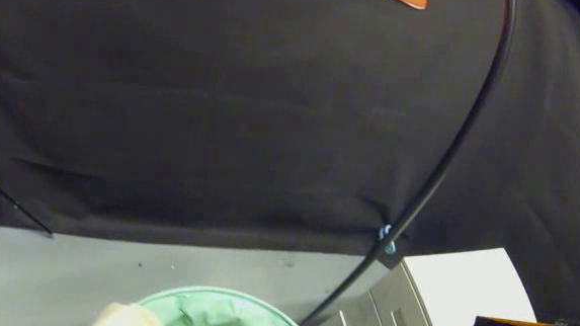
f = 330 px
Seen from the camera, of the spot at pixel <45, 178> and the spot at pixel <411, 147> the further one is the spot at pixel <411, 147>.
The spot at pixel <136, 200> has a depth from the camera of 37 inches.
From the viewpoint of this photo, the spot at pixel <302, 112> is 34 inches away.
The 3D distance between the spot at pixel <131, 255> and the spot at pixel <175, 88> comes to 27 inches.
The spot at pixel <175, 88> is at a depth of 30 inches.
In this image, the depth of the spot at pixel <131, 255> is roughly 38 inches.
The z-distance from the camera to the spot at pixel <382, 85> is 34 inches.
